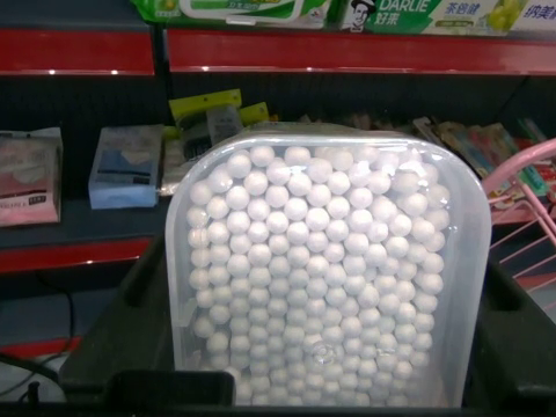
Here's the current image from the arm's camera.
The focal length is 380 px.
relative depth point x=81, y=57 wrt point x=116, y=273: -26.7 inches
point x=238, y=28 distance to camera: 15.3 inches
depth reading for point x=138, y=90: 30.9 inches
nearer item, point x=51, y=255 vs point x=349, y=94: point x=51, y=255
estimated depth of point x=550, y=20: 18.9 inches
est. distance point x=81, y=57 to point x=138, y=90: 16.9 inches
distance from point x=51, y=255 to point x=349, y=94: 27.4 inches
